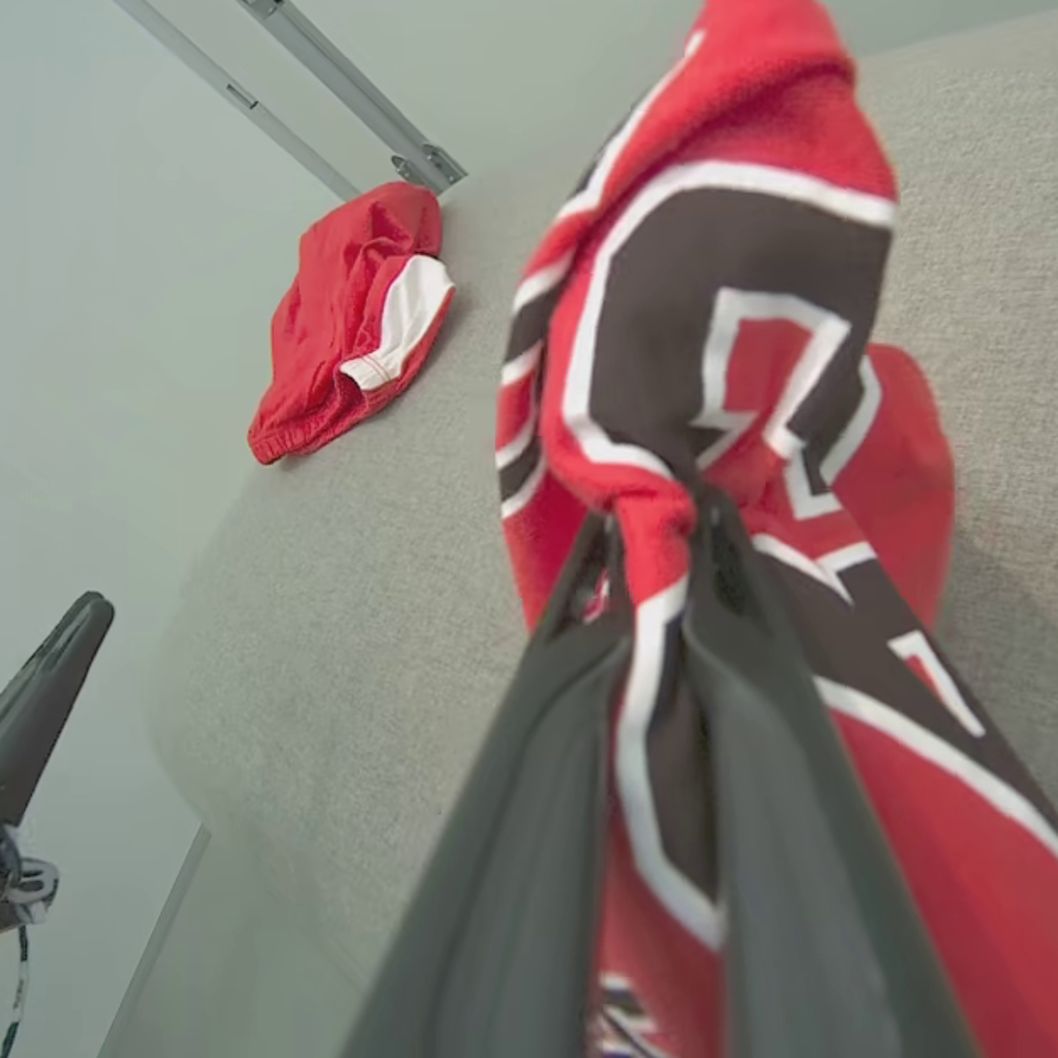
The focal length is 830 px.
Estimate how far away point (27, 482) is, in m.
0.856
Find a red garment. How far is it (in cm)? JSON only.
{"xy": [355, 325], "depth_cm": 53.7}
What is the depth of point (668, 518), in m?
0.083
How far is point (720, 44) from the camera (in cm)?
8.4
